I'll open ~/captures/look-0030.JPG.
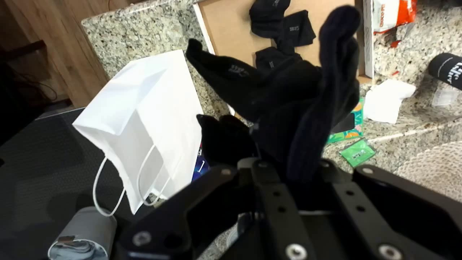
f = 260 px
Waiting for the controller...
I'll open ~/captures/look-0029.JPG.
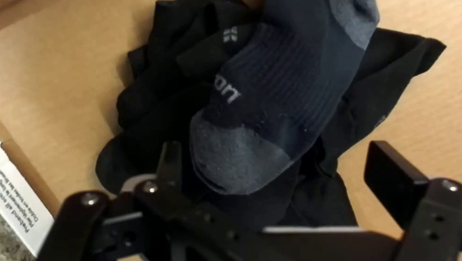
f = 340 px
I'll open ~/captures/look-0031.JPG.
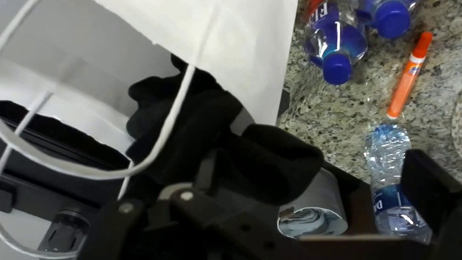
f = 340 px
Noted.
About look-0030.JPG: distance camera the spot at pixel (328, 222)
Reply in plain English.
Approximately 0.093m.

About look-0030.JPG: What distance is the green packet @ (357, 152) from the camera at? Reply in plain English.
It's roughly 0.750m from the lens.

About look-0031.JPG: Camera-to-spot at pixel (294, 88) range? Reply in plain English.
The camera is 0.579m from the spot at pixel (294, 88).

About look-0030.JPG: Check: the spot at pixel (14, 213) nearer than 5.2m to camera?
Yes.

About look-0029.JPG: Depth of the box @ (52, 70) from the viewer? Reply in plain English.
Estimated at 0.236m.

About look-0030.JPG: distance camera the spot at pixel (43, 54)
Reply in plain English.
Estimated at 1.555m.

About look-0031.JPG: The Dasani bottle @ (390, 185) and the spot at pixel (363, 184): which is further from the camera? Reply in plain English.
The spot at pixel (363, 184).

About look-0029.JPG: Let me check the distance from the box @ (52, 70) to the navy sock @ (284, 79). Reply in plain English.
About 0.165m apart.

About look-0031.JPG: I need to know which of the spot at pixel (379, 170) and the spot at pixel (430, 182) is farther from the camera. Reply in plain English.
Looks like the spot at pixel (379, 170).

